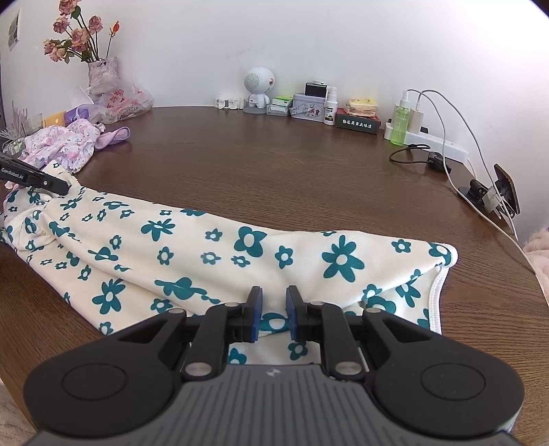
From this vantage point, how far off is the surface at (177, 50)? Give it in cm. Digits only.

64.8

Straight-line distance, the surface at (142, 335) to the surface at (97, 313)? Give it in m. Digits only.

0.115

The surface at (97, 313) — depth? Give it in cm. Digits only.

14.5

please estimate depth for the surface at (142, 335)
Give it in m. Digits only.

0.070

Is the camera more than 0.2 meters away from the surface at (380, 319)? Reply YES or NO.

NO

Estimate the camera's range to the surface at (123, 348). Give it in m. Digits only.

0.057

